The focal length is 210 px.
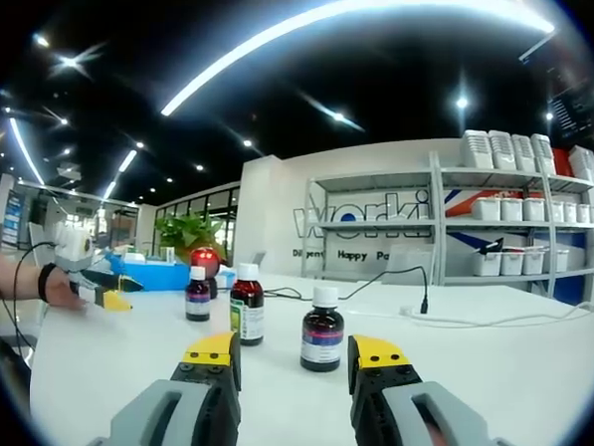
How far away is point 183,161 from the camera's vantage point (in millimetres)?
4044

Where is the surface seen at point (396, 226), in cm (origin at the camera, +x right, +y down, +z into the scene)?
(117.1, 3.0, 229.8)

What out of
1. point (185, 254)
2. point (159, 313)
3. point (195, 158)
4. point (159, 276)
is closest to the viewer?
point (159, 313)

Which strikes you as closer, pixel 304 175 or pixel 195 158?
pixel 304 175

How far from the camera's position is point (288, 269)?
3.061 m

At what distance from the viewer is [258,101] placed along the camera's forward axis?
8.305ft

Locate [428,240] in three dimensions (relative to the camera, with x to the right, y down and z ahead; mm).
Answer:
(1589, 191, 2200)

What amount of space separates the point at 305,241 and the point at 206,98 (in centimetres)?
238.9

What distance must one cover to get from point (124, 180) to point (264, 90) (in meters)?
5.060

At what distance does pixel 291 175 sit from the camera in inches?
133.23

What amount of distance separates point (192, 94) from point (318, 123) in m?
1.855

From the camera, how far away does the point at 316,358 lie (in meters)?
0.192

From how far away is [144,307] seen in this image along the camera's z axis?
329 mm

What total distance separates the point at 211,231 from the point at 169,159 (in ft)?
13.426

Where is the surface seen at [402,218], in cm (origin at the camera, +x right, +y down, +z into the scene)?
(132.1, -7.0, 242.1)

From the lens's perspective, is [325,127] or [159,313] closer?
[159,313]

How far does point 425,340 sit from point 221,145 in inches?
157.74

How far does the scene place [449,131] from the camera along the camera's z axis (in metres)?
2.295

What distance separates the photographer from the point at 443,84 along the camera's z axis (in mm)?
1716

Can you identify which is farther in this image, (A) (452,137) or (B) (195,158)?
(B) (195,158)

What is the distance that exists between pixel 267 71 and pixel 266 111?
0.781 m

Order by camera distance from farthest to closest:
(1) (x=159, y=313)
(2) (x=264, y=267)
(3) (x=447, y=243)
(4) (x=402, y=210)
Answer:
(2) (x=264, y=267), (4) (x=402, y=210), (3) (x=447, y=243), (1) (x=159, y=313)

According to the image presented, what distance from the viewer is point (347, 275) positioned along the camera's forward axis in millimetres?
2555
